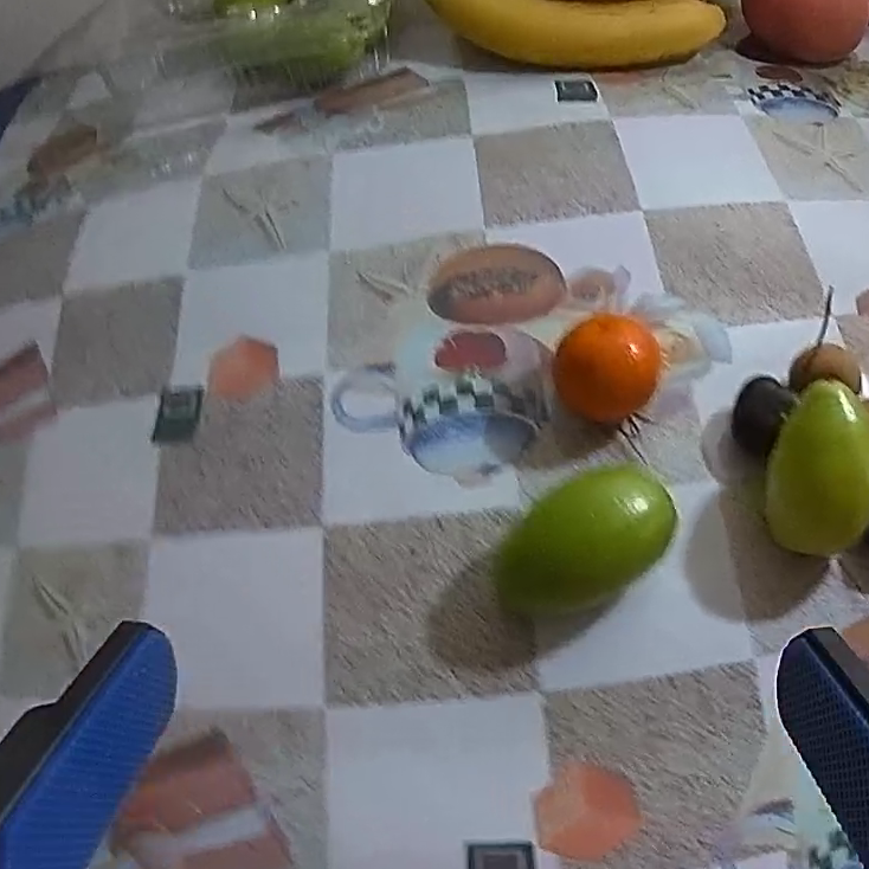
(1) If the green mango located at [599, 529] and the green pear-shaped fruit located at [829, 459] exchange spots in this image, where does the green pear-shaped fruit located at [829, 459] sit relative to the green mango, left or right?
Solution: left
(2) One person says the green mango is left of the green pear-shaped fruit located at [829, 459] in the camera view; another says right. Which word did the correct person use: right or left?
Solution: left
